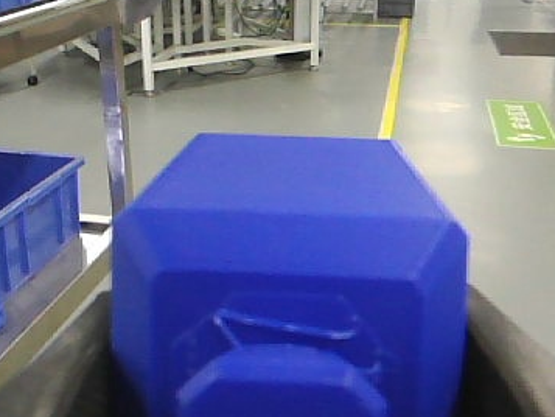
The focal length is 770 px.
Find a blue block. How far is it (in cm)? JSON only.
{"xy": [269, 251], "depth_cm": 9.2}
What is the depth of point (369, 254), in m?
0.091
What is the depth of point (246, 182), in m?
0.109
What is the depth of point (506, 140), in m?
3.490
